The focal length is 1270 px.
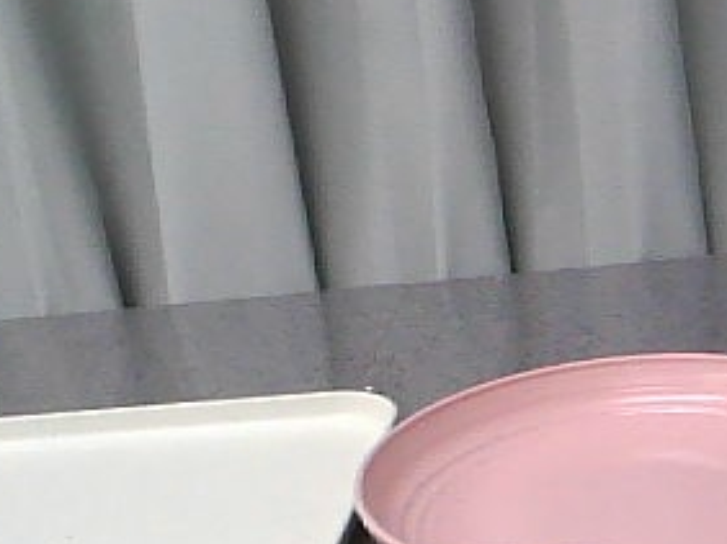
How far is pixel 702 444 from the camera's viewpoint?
0.490 meters

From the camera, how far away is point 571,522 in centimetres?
44.8

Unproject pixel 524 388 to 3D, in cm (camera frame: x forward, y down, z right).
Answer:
(53.4, 4.9, 6.8)

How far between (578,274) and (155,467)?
1.118ft

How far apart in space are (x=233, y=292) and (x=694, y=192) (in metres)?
0.310

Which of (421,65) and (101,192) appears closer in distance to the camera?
(421,65)

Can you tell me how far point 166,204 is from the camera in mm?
856

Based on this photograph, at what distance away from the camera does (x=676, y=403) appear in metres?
0.518

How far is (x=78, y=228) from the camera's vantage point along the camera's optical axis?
868mm

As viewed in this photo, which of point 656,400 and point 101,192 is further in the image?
point 101,192

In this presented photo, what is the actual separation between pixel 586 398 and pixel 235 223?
37.1 cm

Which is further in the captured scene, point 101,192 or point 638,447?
point 101,192

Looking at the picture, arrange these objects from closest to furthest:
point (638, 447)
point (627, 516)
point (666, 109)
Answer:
1. point (627, 516)
2. point (638, 447)
3. point (666, 109)

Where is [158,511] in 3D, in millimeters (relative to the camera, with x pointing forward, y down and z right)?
(518, 95, -80)

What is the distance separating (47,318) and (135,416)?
0.954ft

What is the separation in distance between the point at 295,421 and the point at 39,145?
0.344 meters

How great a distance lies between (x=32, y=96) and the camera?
2.761 feet

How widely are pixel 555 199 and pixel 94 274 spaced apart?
1.012 ft

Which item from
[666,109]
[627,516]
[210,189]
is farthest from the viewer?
[210,189]

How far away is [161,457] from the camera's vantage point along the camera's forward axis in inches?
22.64

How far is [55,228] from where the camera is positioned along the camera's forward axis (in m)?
0.868

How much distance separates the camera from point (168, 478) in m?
0.551

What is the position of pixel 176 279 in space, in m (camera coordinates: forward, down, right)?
(0.870, 0.006, -0.122)
